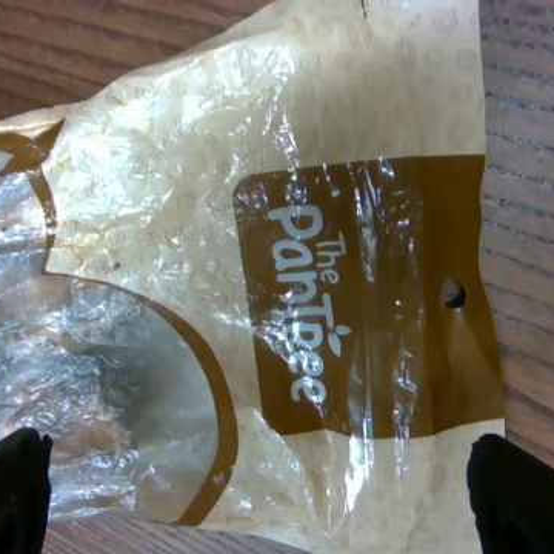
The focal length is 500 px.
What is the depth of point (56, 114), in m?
0.132
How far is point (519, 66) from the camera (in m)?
0.122
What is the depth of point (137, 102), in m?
0.121
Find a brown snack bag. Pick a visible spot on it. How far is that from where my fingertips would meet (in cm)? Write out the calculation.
Where the fingertips would meet: at (269, 458), depth ≈ 9.5 cm
Brown snack bag: at (242, 197), depth ≈ 12.6 cm
Ahead = object depth - fingertip depth = 12.6 - 9.5 = 3.1 cm
Right of the fingertips ≈ -0.7 cm
Down from the fingertips ≈ -5.4 cm
Distance = sqrt(ahead^2 + right^2 + down^2) = sqrt(3.1^2 + (-0.7)^2 + (-5.4)^2) = 6.3 cm
